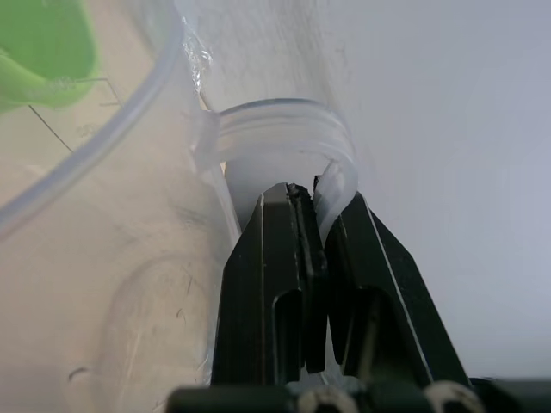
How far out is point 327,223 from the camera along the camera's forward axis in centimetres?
6.9

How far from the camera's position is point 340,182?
0.07 m

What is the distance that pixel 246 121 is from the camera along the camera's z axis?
0.226ft

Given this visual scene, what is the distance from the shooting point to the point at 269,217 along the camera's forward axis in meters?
0.07

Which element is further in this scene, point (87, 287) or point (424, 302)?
point (87, 287)

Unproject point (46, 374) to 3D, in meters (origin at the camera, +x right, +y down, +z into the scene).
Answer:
(-0.106, 0.079, 0.154)

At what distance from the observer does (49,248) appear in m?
0.16

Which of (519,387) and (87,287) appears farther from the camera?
(87,287)

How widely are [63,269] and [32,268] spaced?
1.3 cm

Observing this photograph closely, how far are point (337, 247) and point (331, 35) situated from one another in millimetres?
591

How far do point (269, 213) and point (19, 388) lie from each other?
0.16 metres

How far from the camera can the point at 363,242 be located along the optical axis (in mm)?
64

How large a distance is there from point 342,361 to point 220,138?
5.3 cm

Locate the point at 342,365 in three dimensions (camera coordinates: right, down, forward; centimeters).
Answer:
(1.4, 3.3, 7.0)

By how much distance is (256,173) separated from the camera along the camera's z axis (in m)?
0.09

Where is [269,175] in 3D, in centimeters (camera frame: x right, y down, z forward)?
(-0.2, -0.8, 9.1)

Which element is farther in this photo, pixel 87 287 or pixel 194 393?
pixel 87 287

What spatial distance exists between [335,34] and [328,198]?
58.6 centimetres

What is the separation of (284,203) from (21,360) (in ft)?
0.51

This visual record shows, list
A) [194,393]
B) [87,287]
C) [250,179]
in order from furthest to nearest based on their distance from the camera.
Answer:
[87,287], [250,179], [194,393]

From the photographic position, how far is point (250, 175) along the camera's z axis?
0.09 m

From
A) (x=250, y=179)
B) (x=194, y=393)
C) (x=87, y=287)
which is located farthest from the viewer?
(x=87, y=287)

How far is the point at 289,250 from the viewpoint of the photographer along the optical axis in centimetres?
6.3
